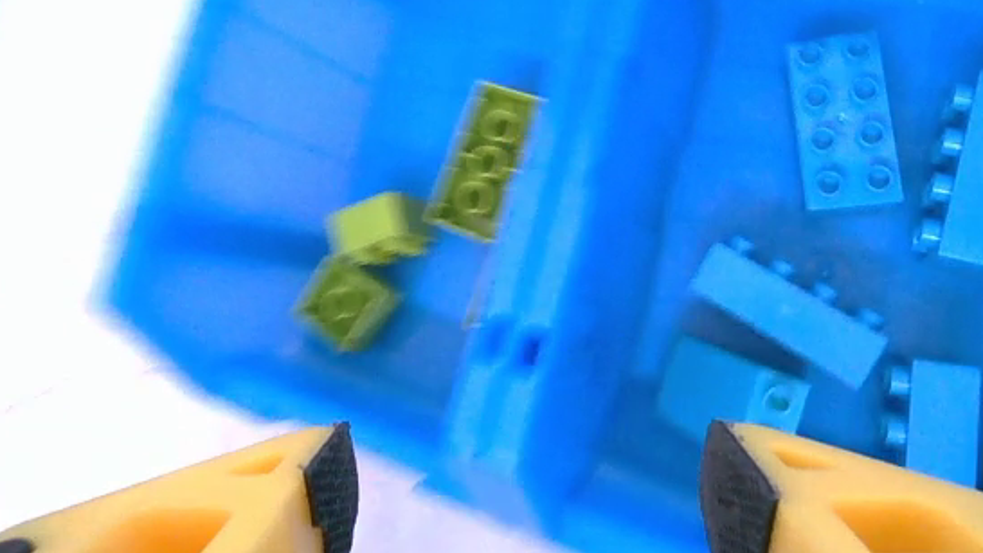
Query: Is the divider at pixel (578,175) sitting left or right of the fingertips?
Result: Right
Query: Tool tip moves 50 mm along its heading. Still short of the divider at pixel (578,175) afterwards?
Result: Yep
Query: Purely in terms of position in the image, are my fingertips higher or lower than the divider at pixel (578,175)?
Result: Lower
